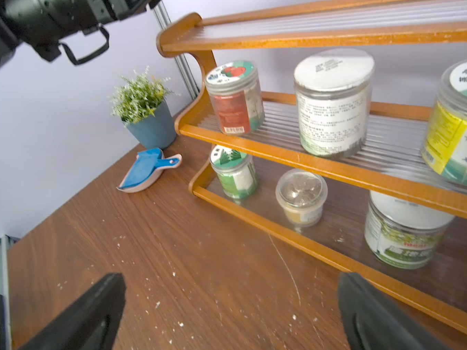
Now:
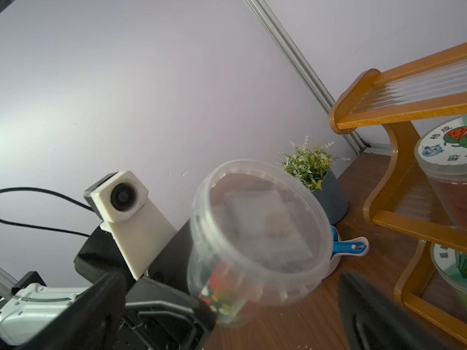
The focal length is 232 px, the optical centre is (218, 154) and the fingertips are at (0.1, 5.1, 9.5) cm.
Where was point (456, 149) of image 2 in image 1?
[222, 77]
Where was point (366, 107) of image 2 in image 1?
[185, 39]
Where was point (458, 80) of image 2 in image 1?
[242, 31]
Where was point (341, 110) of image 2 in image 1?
[166, 37]
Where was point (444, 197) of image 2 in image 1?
[215, 109]
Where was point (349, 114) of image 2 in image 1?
[173, 42]
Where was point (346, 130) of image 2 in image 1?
[167, 52]
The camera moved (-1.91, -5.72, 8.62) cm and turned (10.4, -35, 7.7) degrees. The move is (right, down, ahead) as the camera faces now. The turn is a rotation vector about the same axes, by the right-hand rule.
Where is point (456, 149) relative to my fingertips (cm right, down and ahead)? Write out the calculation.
Match in image 1: (222, 77)
Lens distortion: small
With the camera's turn undone = (222, 77) rotated by (-10.4, 35, -7.7) degrees = (371, 101)
Shift in x = 371 - 456 = -85 px
Pixels from centre = 371 - 218 = 153 px
Depth = (focal length × move right - pixels from centre × move ahead) / shift = (232 × (-1.91) - 153 × 8.62) / (-85) = (-443.12 - 1318.86) / (-85) = -1761.98 / (-85) = 20.7 cm
Right of the camera = (x - centre x) × depth / focal length = (456 - 218) × 20.7 / 232 = 21.2 cm
Down from the camera = (y - centre y) × depth / focal length = (149 - 154) × 20.7 / 232 = -0.4 cm
From the fingertips = (right, down, depth) - fingertips = (21.2, -0.4, 20.7) - (0.1, 5.1, 9.5) = (21.1, -5.5, 11.2) cm
Between the fingers? no
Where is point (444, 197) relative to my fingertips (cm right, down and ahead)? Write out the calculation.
Match in image 1: (215, 109)
Lens distortion: small
With the camera's turn undone = (215, 109) rotated by (-10.4, 35, -7.7) degrees = (369, 138)
Shift in x = 369 - 444 = -75 px
Pixels from centre = 369 - 218 = 151 px
Depth = (focal length × move right - pixels from centre × move ahead) / shift = (232 × (-1.91) - 151 × 8.62) / (-75) = (-443.12 - 1301.62) / (-75) = -1744.74 / (-75) = 23.3 cm
Right of the camera ≈ 22.8 cm
Down from the camera ≈ 4.0 cm
From the fingertips = (right, down, depth) - fingertips = (22.8, 4.0, 23.3) - (0.1, 5.1, 9.5) = (22.7, -1.1, 13.8) cm
Between the fingers? no
